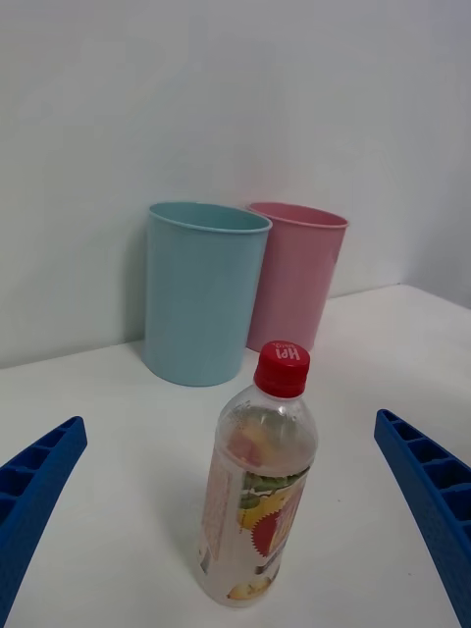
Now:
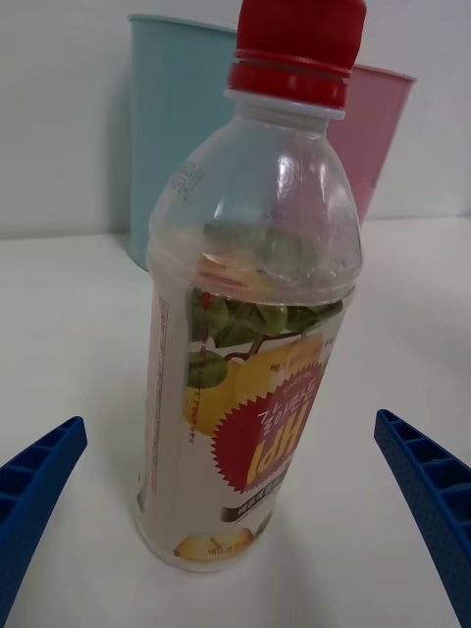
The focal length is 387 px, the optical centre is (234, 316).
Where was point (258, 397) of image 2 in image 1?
[274, 512]
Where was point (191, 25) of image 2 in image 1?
[196, 229]
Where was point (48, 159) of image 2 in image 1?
[80, 297]
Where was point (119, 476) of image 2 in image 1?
[180, 551]
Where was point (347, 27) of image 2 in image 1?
[303, 373]
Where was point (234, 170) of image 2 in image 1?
[260, 421]
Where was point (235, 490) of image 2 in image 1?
[263, 556]
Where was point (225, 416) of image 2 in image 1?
[258, 520]
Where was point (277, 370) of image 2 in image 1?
[283, 499]
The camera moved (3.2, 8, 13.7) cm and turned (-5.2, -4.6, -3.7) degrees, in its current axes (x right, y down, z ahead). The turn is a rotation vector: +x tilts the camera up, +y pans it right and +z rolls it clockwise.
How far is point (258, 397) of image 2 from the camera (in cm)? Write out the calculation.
In image 1: (274, 512)
Lens distortion: small
Without the rotation = (274, 512) rotated by (5.2, 4.6, 3.7) degrees = (292, 474)
Shift in y = 474 - 397 = 77 px
Pixels from centre = 474 - 316 = 158 px
Depth = (focal length * move down - pixels from centre * move ahead) / shift = (387 * 8 - 158 * 13.7) / 77 = (3096 - 2164.6) / 77 = 931.4 / 77 = 12.1 cm
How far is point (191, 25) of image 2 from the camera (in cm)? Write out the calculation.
In image 1: (196, 229)
Lens distortion: small
Without the rotation = (196, 229) rotated by (5.2, 4.6, 3.7) degrees = (234, 190)
Shift in y = 190 - 25 = 165 px
Pixels from centre = 190 - 316 = -126 px
Depth = (focal length * move down - pixels from centre * move ahead) / shift = (387 * 8 - (-126) * 13.7) / 165 = (3096 - (-1726.2)) / 165 = 4822.2 / 165 = 29.2 cm
